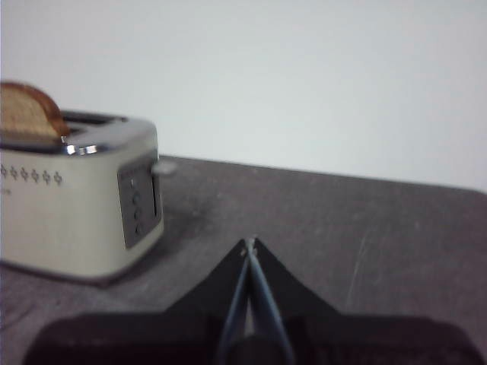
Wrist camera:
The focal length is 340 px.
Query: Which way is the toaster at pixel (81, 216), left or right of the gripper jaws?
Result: Left
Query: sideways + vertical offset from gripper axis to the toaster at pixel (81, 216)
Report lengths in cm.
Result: Left: 18 centimetres, down: 10 centimetres
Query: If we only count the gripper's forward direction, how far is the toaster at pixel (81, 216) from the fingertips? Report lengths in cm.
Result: 22 centimetres
